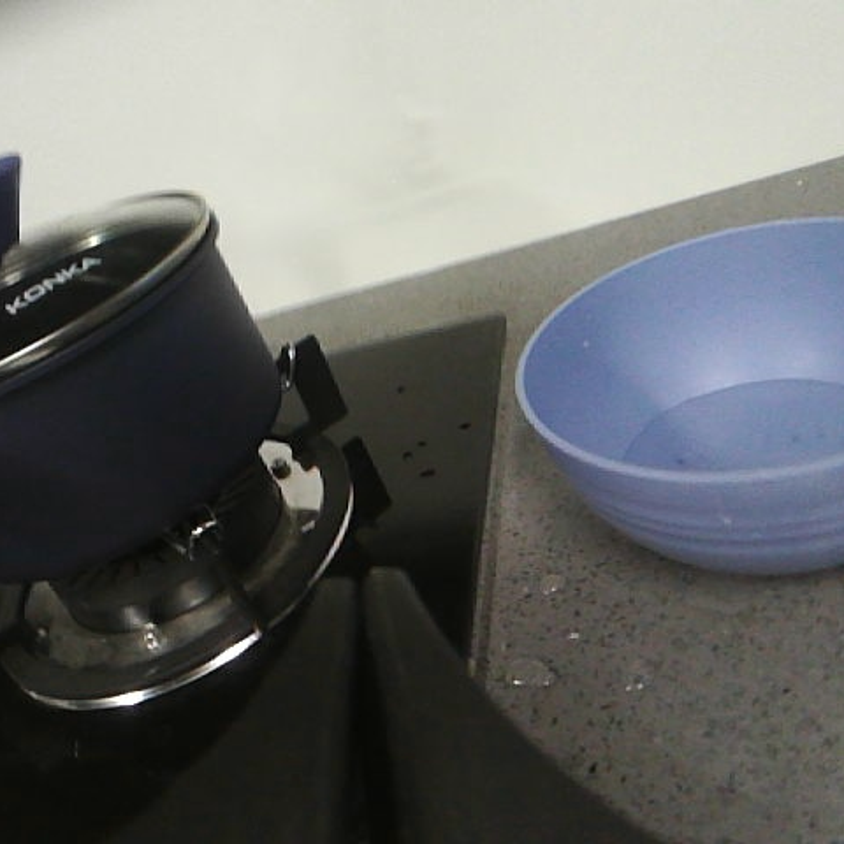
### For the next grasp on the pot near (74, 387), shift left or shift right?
left

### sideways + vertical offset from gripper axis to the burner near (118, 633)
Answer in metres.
0.103 metres to the left, then 0.151 metres down

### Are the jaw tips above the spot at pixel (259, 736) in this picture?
yes

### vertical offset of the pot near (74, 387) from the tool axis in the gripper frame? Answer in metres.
0.025 metres down

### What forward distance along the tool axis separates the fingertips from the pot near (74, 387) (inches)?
6.8 inches

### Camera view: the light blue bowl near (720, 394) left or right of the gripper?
right

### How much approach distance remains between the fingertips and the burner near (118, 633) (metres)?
0.214 metres

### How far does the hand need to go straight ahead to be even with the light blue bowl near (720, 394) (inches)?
9.0 inches

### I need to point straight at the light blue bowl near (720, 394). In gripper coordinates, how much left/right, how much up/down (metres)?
0.146 metres to the right, then 0.049 metres down

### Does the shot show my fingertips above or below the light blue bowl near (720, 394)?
below

